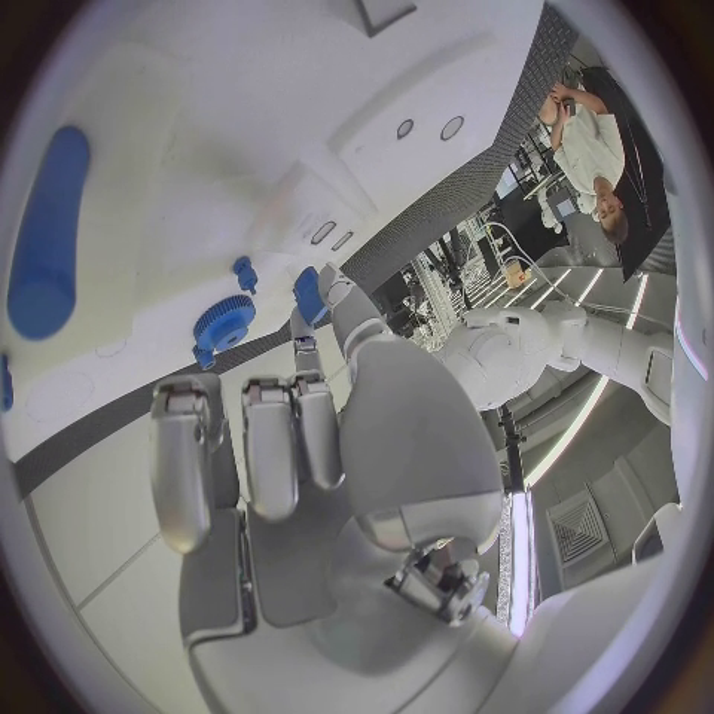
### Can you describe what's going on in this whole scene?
A fisheye view shows a gray robotic hand holding a small blue piece between its thumb and a finger, next to a white surface with more blue parts, including a toothed wheel. Because the view is rotated, someone in a white shirt appears upside down in the background. White robot limbs, equipment and bright strip lights are also visible.

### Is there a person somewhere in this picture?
Yes, there is one.

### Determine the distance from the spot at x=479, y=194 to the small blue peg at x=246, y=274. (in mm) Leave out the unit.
483

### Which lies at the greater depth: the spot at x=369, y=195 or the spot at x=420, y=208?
spot at x=420, y=208

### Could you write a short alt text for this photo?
A gray robotic hand pinches a small blue part beside a white work surface with other blue pieces on it.

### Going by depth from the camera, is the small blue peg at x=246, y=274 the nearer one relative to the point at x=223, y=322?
yes

